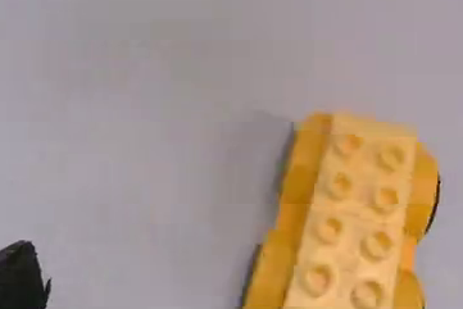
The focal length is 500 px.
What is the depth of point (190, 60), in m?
0.23
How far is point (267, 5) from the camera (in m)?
0.26
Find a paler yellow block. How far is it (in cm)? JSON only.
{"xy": [334, 299], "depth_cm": 14.4}
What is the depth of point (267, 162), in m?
0.21
